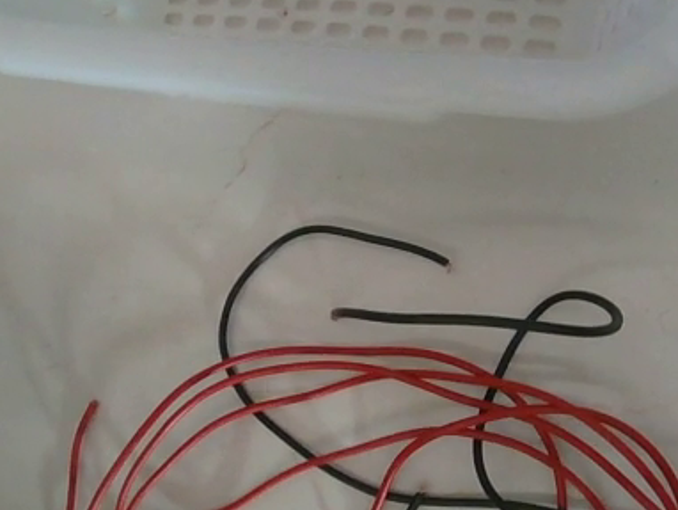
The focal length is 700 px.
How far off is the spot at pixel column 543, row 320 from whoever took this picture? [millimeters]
252 millimeters

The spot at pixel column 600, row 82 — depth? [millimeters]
159 millimeters

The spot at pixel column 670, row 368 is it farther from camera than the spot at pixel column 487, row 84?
yes

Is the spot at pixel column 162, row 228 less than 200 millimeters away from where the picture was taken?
no

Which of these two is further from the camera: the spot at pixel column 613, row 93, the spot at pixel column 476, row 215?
the spot at pixel column 476, row 215

